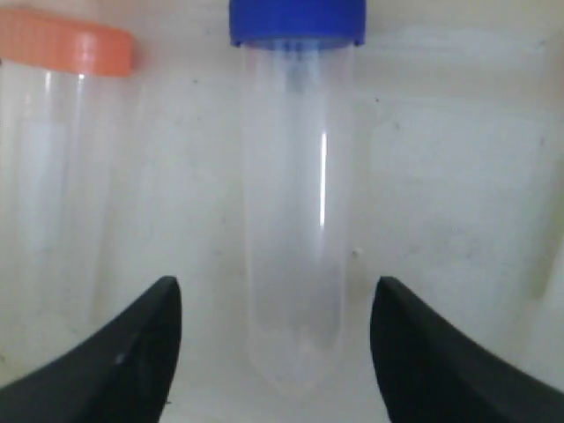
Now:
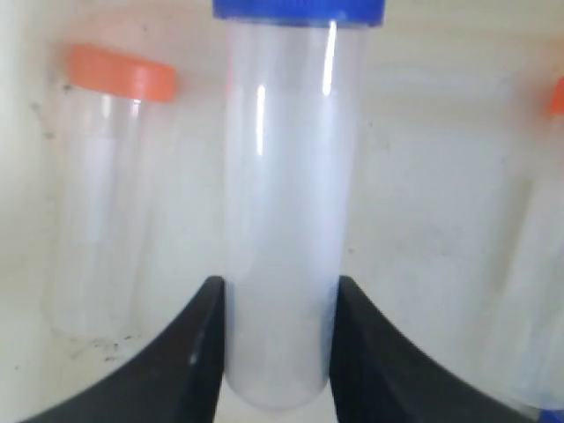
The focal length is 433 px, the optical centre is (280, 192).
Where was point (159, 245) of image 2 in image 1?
[121, 250]
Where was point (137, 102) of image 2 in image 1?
[83, 78]
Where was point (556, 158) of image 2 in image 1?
out of view
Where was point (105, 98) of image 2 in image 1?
[47, 73]
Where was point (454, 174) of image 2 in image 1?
[478, 161]
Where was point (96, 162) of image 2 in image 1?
[40, 151]
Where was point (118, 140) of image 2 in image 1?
[65, 124]
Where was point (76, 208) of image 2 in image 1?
[19, 207]
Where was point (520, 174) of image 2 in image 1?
[560, 160]
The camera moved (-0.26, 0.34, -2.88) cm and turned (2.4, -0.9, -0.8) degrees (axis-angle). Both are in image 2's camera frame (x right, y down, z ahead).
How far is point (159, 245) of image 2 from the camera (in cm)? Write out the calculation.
Same point in image 1: (121, 250)
Lens distortion: small
With the camera's turn undone = (121, 250) rotated by (-2.4, 0.9, 0.8) degrees = (127, 266)
Parallax in x = 127 - 159 = -32 px
Pixels from centre = 127 - 280 = -153 px
Depth = (focal length · move right - pixels from centre · move ahead) / parallax = (433 · (-0.26) - (-153) · (-2.88)) / (-32) = (-112.58 - 440.64) / (-32) = -553.22 / (-32) = 17.3 cm
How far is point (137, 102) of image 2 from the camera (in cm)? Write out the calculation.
Same point in image 1: (83, 78)
Lens distortion: small
With the camera's turn undone = (83, 78) rotated by (-2.4, 0.9, 0.8) degrees = (95, 95)
Parallax in x = 95 - 137 = -42 px
Pixels from centre = 95 - 280 = -185 px
Depth = (focal length · move right - pixels from centre · move ahead) / parallax = (433 · (-0.26) - (-185) · (-2.88)) / (-42) = (-112.58 - 532.8) / (-42) = -645.38 / (-42) = 15.4 cm
